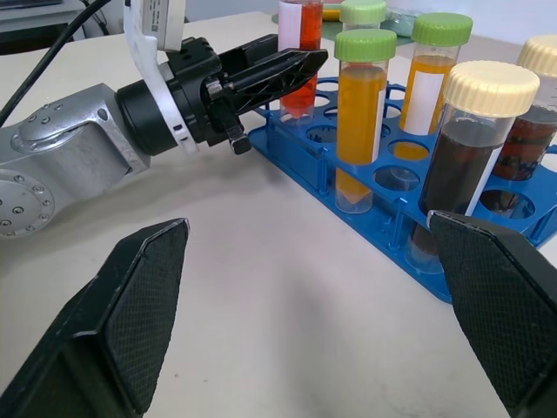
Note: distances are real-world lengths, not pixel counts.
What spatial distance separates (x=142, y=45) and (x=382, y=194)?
163 mm

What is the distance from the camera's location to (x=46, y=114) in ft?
0.680

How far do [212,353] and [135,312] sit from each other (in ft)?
0.412

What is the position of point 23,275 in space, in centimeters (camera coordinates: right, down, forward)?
(-16.4, 4.4, 22.5)

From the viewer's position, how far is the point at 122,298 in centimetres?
6.1

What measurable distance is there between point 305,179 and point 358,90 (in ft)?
0.291

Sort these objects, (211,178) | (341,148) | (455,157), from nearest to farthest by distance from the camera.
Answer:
(455,157)
(341,148)
(211,178)

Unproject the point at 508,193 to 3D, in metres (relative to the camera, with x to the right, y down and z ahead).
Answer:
(0.142, -0.009, 0.207)

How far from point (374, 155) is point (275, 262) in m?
0.098

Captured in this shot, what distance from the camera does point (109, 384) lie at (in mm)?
60

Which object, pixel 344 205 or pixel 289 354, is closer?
pixel 289 354

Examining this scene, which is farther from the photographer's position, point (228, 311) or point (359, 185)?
point (359, 185)

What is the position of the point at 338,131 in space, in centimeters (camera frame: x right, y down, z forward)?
(4.4, -5.2, 23.3)

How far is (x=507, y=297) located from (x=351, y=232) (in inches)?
7.00

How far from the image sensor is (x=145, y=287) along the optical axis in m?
0.070

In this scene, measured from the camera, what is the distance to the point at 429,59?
224mm

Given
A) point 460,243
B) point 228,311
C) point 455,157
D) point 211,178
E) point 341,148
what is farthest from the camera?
point 211,178

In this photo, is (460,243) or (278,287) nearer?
(460,243)

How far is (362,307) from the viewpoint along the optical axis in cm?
19.5

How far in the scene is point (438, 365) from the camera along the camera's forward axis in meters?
0.167

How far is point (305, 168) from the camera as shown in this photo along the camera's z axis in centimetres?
27.2

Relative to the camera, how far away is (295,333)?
7.28 inches

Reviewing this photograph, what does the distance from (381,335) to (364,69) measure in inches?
5.93
